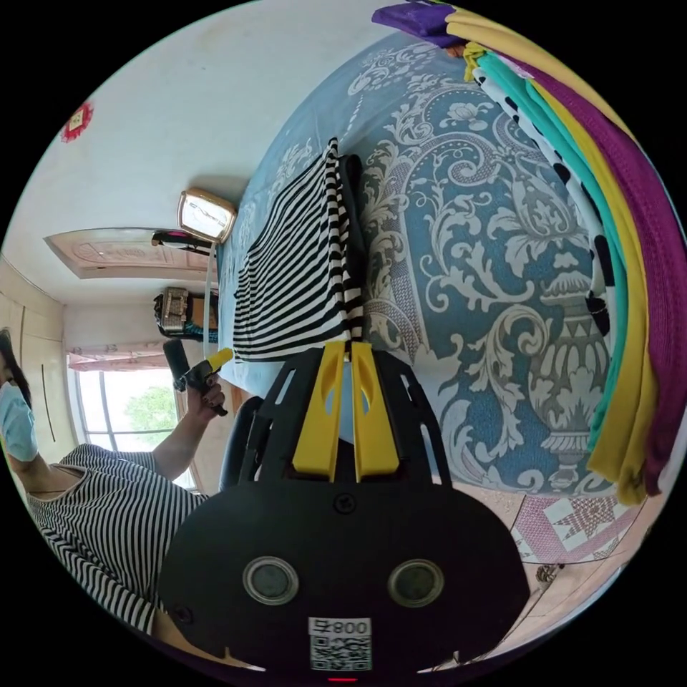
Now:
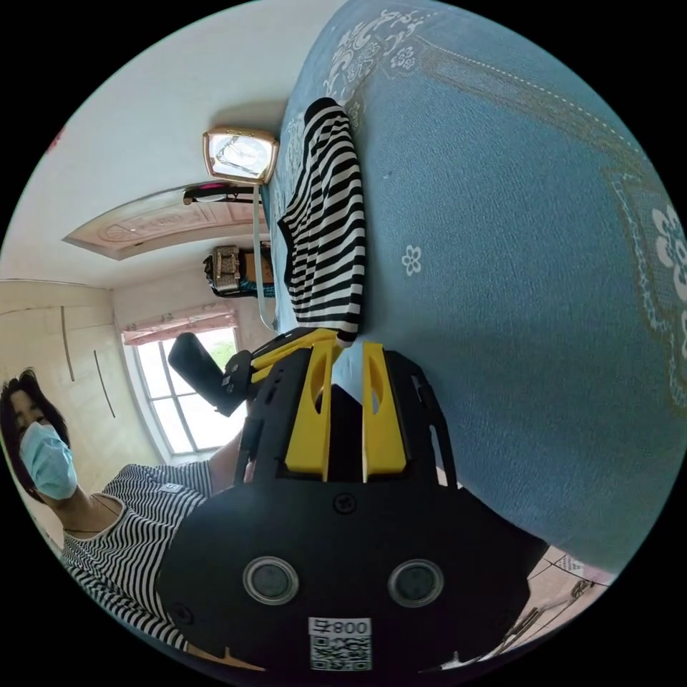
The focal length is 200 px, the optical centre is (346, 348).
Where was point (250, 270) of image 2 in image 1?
[196, 315]
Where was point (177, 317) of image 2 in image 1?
[120, 349]
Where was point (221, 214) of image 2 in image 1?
[179, 258]
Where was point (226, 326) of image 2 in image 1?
[167, 367]
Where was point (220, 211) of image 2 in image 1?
[178, 256]
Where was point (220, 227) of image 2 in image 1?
[175, 269]
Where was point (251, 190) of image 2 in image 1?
[209, 245]
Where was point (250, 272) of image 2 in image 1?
[196, 316]
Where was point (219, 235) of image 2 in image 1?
[173, 276]
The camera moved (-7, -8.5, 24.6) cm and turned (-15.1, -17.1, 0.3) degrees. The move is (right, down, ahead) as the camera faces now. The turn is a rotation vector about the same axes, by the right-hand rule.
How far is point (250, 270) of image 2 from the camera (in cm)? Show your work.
Same point in image 1: (196, 315)
Lens distortion: too large to triangulate
Depth by eye: about 233.7 cm
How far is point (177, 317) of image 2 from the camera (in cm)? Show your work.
Same point in image 1: (120, 349)
Lens distortion: too large to triangulate
Depth by eye: about 256.6 cm
